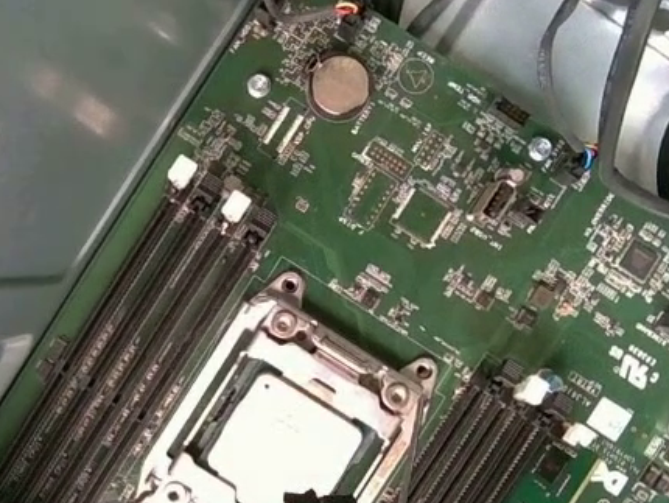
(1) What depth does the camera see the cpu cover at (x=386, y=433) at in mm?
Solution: 210mm
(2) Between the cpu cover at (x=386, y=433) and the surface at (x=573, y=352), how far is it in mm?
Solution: 74mm
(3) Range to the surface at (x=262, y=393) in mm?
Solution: 205mm
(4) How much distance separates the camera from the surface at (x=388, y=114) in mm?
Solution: 220mm
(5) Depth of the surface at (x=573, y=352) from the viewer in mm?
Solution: 225mm
